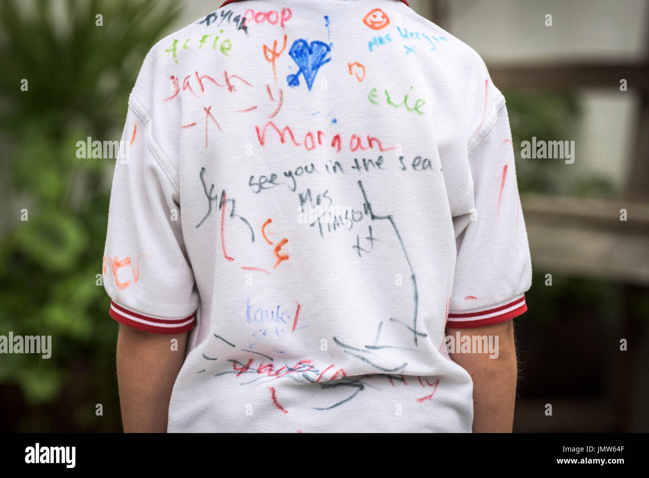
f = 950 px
Taking its longest dimension, the shirt sleeve near (145, 239) measures about 8.8 inches.
In the real scene, the red and white striped cuff near (151, 320) and the shirt sleeve near (145, 239) are separated by 3.2 inches, point to point.
The red and white striped cuff near (151, 320) is at a depth of 35.6 inches.
The z-distance from the camera to the shirt sleeve near (145, 239) is 34.8 inches.
